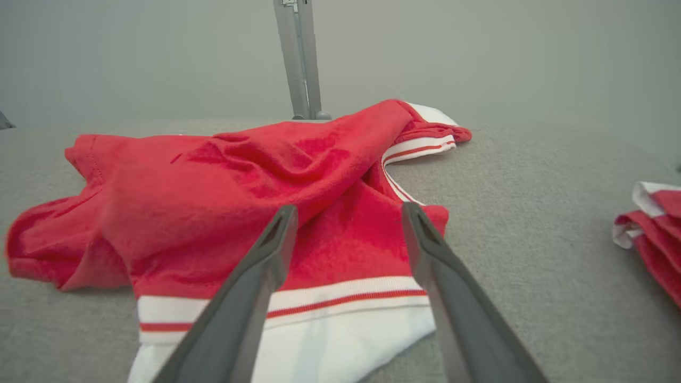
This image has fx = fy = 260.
Q: What is the distance between the camera and the surface at column 349, row 245, in cm? Tell me briefly.
A: 16.8 centimetres from the camera.
Q: Please estimate how far the surface at column 496, row 192 lies from the grey post @ column 300, row 59. Report lengths in cm. Tell me briefly.
A: Just about 51.8 centimetres.
Q: Need to know the nearer one: the surface at column 441, row 51 or the surface at column 205, row 334. Answer in a sentence.
A: That would be the surface at column 205, row 334.
Q: Estimate the distance between the camera and the grey post @ column 300, row 59. Report lengths in cm. Tell me briefly.
A: 58.5 centimetres from the camera.
Q: ok so the surface at column 496, row 192 and the surface at column 113, row 34, which one is further away from the camera in this shot
Answer in a sentence.
A: That's the surface at column 113, row 34.
